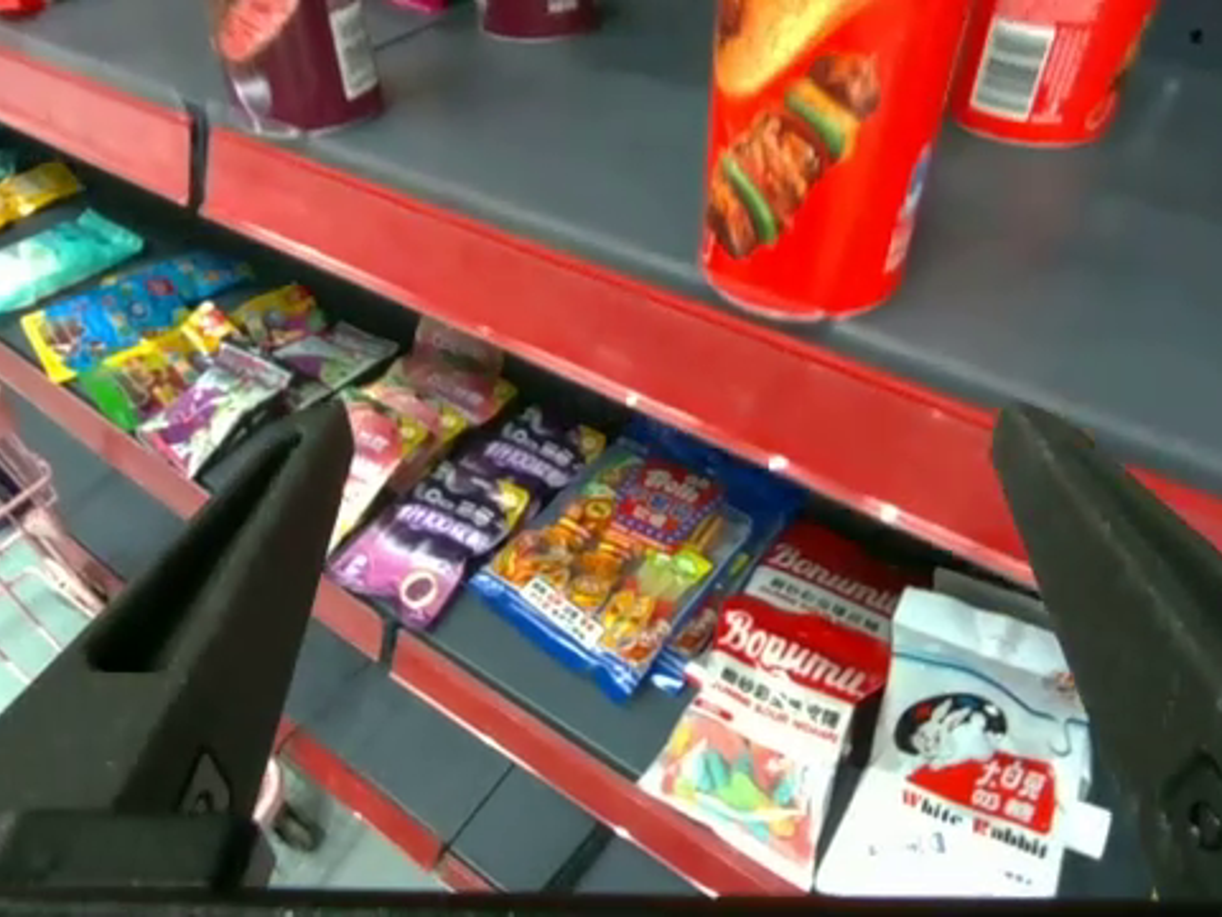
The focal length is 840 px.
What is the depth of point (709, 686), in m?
0.594
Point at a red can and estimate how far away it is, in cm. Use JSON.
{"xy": [823, 154], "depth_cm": 21.2}
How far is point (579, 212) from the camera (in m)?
0.298
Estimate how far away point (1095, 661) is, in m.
0.101
